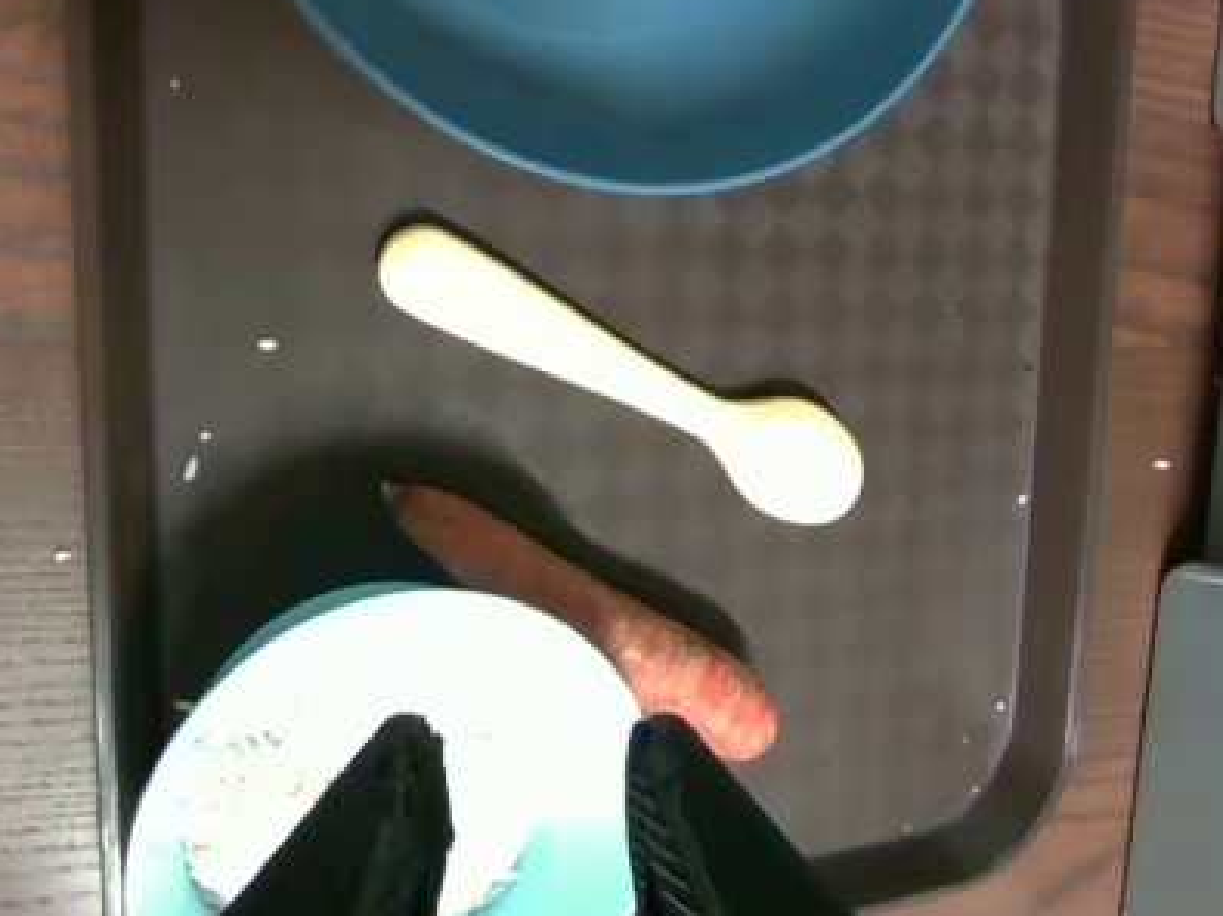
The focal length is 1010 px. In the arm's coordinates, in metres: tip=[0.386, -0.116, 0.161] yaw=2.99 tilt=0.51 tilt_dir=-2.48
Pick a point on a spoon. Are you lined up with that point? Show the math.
Spoon: at (775, 437)
Spot straight below the gripper: (281, 485)
Offset right in the picture ≈ 0.137 m
Offset up in the picture ≈ 0.009 m
Picture right, in the arm's axes = (cos(yaw), sin(yaw)) = (cos(2.99), sin(2.99)) = (-0.989, 0.151)
Picture up, in the arm's axes = (-sin(yaw), cos(yaw)) = (-0.151, -0.989)
Move = offset right × picture right + offset up × picture up = 0.137 × (-0.989, 0.151) + 0.009 × (-0.151, -0.989) = (-0.137, 0.012) m
Target = tip + move = (0.386, -0.116) + (-0.137, 0.012) = (0.249, -0.104) m
Length of the move = √((-0.137)² + 0.012²) = 0.138 m
Lined up (within 0.02 m)? 0.138 ≥ 0.02, so no
